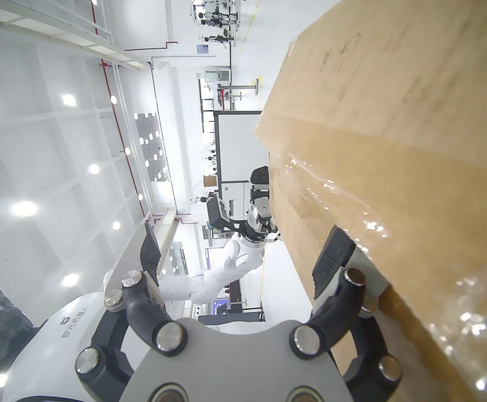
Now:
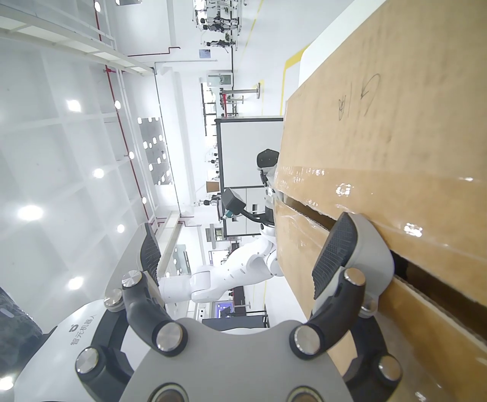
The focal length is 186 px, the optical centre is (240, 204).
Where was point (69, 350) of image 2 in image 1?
[60, 343]
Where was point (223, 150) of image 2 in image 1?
[220, 143]
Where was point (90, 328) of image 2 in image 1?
[83, 322]
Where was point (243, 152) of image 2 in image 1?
[241, 145]
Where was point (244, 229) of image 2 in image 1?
hidden
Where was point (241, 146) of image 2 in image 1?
[239, 140]
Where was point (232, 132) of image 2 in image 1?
[230, 125]
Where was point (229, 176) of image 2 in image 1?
[227, 171]
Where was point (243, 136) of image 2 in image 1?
[241, 129]
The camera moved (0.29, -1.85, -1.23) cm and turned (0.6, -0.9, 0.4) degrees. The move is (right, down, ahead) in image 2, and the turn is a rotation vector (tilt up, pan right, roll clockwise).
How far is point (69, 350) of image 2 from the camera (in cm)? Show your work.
Same point in image 1: (60, 343)
Lens distortion: too large to triangulate
Estimated depth ≈ 34.4 cm
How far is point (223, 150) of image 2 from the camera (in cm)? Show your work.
Same point in image 1: (220, 143)
Lens distortion: small
With the camera's turn undone = (220, 143) rotated by (-0.6, 0.9, -0.4) degrees = (223, 145)
Parallax in y = 145 − 150 = -5 px, too small to triangulate
Estimated depth ≈ 94.5 cm
